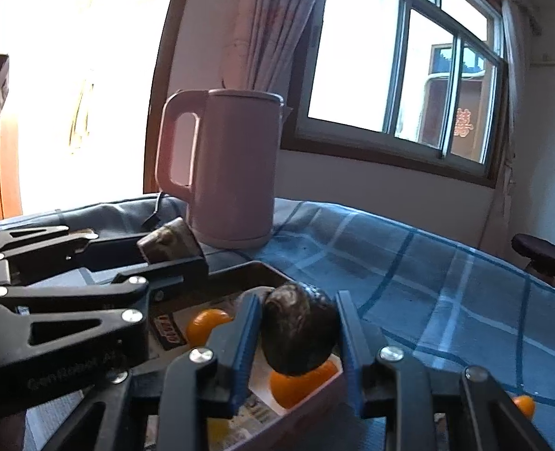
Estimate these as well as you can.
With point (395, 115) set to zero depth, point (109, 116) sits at -28 centimetres.
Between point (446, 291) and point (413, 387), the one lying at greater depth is point (446, 291).
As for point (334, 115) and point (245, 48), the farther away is point (334, 115).
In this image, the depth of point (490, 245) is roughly 191 centimetres.
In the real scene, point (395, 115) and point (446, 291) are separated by 132 centimetres, point to point.
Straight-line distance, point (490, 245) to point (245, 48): 230 centimetres.
